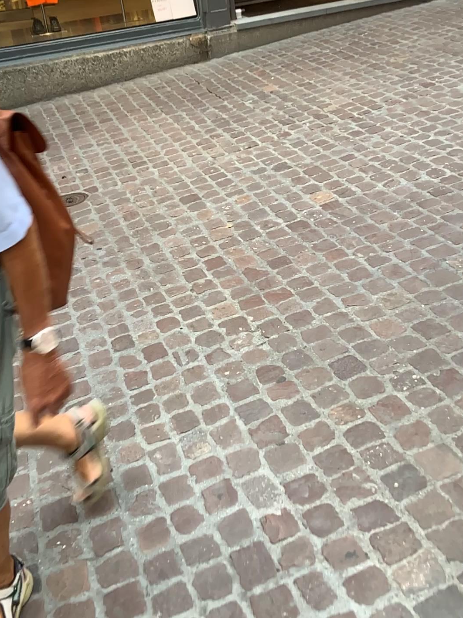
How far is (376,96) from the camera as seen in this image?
4425 millimetres

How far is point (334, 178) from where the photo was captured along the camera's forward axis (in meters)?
3.46

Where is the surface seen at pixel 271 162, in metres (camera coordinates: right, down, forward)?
(0.22, -0.81, 3.80)

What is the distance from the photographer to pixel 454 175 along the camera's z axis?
10.7 ft

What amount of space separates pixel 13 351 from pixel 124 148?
10.7ft

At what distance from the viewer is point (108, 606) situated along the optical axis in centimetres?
160

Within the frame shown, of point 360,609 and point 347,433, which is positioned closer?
point 360,609

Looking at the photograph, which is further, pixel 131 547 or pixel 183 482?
pixel 183 482

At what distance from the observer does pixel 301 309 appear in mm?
2510

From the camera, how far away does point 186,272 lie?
9.46 ft

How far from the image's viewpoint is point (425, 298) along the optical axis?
2420 millimetres

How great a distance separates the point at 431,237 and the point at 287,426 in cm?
119

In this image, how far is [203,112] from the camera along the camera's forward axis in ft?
15.5

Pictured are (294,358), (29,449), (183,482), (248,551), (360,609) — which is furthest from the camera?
(294,358)

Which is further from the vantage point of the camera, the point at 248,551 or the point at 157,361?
the point at 157,361

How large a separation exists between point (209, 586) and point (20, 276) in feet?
2.76

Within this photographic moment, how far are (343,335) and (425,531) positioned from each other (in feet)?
2.71

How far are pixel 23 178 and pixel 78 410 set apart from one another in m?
0.78

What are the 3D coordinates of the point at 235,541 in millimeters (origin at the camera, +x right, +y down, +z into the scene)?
(11, 552, 1697)

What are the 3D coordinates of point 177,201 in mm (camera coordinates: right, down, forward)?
(-280, -553, 3550)

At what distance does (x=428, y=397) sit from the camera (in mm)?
1991

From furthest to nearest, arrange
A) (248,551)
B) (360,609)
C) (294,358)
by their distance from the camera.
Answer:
(294,358), (248,551), (360,609)

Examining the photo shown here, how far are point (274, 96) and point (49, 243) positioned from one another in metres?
3.82
